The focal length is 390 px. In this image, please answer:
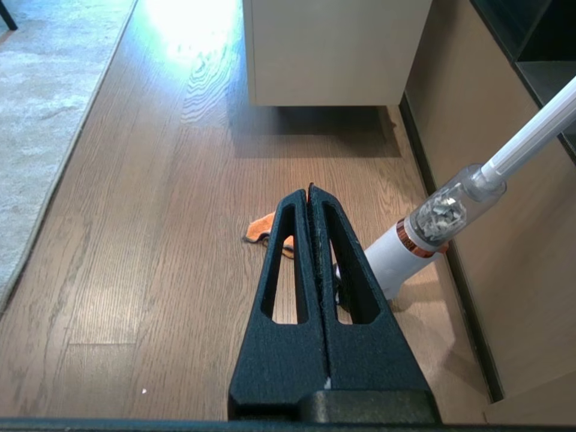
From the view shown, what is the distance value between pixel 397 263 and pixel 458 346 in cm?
23.9

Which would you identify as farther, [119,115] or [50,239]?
[119,115]

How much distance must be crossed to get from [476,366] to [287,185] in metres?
0.555

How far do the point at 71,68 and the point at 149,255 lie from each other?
78.7 cm

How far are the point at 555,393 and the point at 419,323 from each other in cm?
26.6

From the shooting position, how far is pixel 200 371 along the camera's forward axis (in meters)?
0.685

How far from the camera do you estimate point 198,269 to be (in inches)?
31.71

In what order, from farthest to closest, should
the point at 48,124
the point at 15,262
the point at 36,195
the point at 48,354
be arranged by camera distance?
the point at 48,124
the point at 36,195
the point at 15,262
the point at 48,354

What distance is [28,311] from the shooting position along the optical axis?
2.413 feet

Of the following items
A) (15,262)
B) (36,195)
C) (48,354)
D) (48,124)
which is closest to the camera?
(48,354)

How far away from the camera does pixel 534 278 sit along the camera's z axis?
0.579 m

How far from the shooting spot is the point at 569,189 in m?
0.508

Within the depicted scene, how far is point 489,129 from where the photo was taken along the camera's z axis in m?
0.674

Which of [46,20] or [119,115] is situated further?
[46,20]

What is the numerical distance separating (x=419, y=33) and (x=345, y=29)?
16.2cm

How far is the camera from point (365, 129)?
3.601ft

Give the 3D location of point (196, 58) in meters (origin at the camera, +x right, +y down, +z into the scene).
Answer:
(-0.309, -0.528, 1.268)

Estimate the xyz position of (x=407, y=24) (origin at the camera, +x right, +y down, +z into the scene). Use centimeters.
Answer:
(25.0, -40.5, 81.5)

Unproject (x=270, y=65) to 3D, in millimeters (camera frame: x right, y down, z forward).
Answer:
(-43, -344, 873)

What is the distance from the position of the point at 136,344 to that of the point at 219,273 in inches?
8.11

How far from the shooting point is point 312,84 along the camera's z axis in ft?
3.020

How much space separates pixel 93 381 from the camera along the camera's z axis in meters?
0.666

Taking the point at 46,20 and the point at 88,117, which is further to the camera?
the point at 46,20
